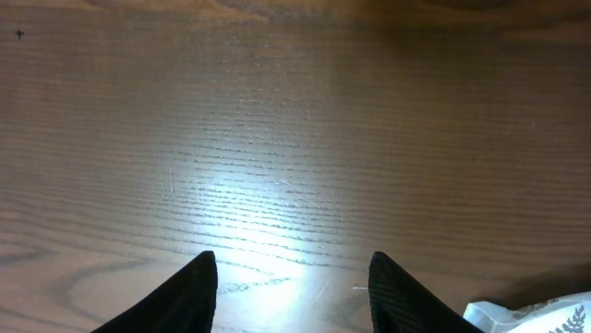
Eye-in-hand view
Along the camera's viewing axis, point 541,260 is 21.1 centimetres out.
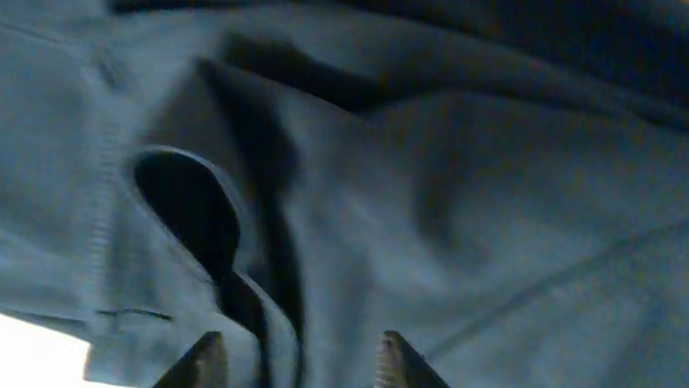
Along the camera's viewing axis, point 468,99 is 14.0 centimetres out.
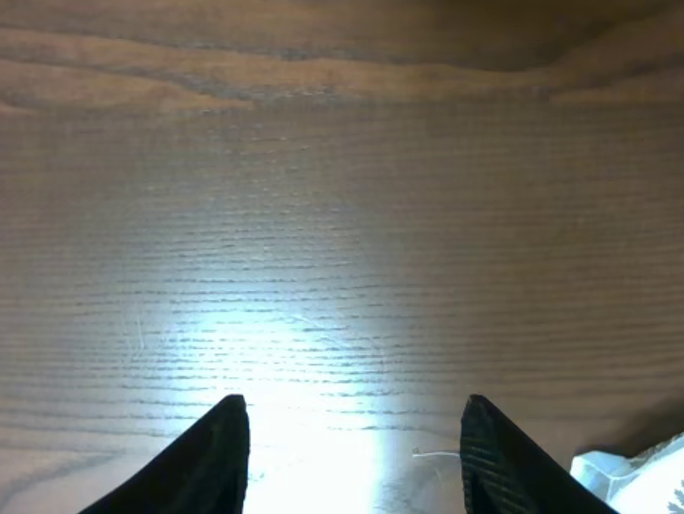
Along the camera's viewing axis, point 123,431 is 25.9 centimetres out.
